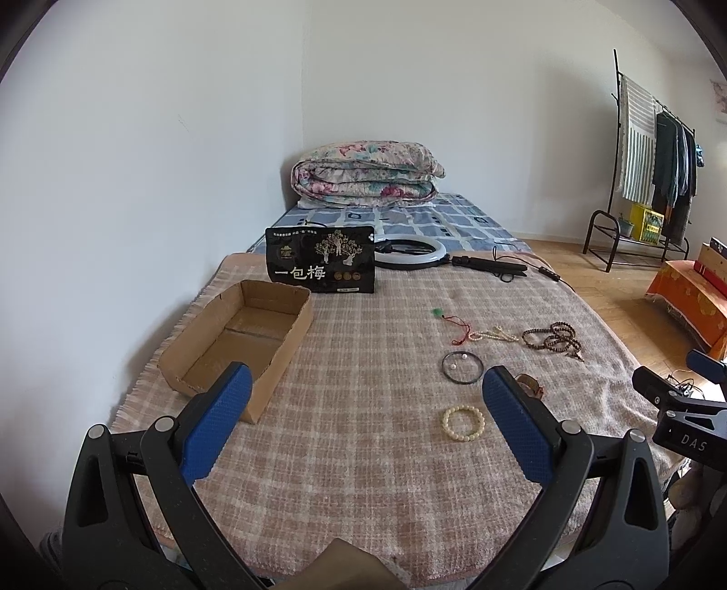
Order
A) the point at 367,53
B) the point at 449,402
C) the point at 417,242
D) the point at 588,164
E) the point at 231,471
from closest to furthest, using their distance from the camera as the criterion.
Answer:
1. the point at 231,471
2. the point at 449,402
3. the point at 417,242
4. the point at 367,53
5. the point at 588,164

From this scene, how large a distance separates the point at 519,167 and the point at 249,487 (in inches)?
85.37

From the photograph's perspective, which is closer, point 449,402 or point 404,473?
point 404,473

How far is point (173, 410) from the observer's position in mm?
320

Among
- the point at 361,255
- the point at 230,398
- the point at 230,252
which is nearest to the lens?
the point at 230,398

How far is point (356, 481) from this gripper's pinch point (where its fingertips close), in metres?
0.23

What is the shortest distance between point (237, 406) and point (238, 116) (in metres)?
0.95

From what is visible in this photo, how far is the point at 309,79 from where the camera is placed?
1402 millimetres

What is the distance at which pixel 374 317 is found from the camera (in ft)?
1.75

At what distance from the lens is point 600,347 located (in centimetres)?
41.1

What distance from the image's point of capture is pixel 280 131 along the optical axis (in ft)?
3.83

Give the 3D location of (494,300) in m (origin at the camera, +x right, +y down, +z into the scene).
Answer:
(0.290, 0.032, 0.580)

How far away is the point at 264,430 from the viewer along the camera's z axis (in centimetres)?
31.6

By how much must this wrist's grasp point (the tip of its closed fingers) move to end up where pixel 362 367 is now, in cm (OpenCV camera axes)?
(-0.3, 9.3, 29.2)

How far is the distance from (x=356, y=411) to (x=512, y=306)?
41.4cm

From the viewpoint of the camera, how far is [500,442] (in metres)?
0.29

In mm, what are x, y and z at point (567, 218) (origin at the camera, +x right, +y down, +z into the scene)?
(1662, -551, 1806)

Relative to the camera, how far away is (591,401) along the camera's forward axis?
1.006ft

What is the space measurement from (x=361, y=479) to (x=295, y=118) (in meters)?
1.67

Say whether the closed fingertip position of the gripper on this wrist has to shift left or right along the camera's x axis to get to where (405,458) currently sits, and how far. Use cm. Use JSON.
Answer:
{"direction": "right", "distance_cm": 4.9}

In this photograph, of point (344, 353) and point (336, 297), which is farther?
point (336, 297)

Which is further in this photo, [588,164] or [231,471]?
[588,164]

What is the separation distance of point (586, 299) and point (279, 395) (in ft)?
5.05

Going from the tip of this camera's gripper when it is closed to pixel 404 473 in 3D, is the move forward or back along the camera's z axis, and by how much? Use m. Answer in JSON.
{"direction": "forward", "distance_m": 0.137}

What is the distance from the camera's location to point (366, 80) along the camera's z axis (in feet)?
4.64

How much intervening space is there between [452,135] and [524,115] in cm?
58.9

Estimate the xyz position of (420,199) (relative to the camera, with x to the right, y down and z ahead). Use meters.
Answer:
(0.287, -0.437, 1.355)
